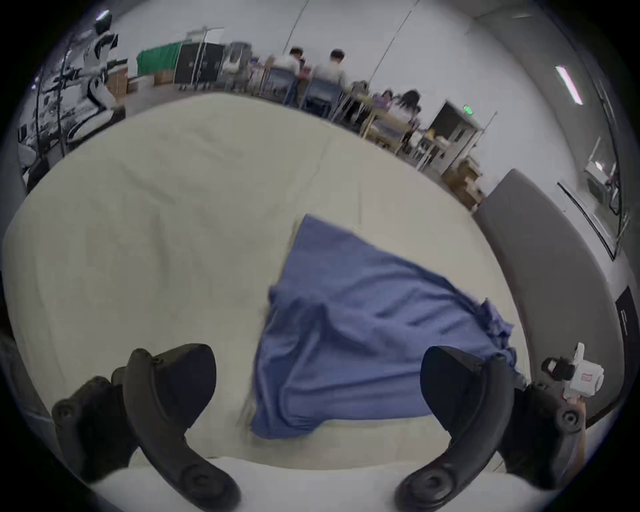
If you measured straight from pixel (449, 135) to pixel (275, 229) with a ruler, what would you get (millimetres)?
7529 mm
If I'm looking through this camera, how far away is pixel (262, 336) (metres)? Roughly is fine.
0.19 m
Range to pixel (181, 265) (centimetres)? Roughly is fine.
19 cm
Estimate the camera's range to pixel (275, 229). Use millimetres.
287 mm
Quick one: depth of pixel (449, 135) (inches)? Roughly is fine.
182 in
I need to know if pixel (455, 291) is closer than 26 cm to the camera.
no
